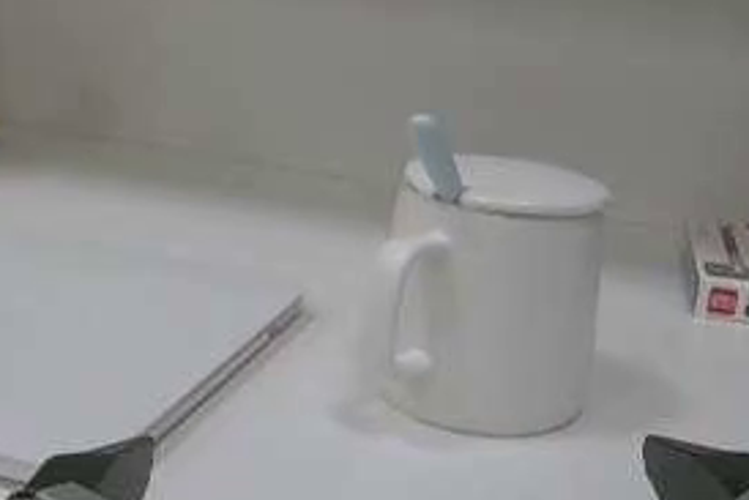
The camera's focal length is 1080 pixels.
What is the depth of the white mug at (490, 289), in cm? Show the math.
Real span ≈ 11.4 cm
Opposite edges: (461, 433), (517, 160)
Span in the image = sqrt((517 - 461)^2 + (433 - 160)^2) = 279 px
Distance from the camera = focal length * real span / span in the image = 1080 * 11.4 / 279 = 44.1 cm
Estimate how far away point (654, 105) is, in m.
0.745
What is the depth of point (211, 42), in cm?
83.9
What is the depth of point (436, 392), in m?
0.422
